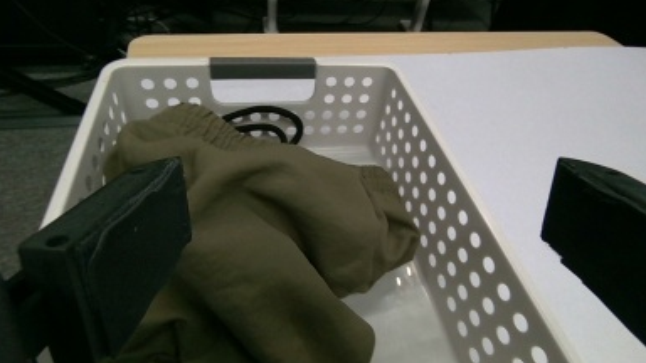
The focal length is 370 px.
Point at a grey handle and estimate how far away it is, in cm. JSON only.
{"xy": [229, 68], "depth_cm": 26.1}
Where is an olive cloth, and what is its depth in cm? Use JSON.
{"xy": [305, 229], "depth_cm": 16.2}
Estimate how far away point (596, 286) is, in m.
0.077
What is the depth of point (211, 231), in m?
0.137
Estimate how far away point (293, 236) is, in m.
0.163
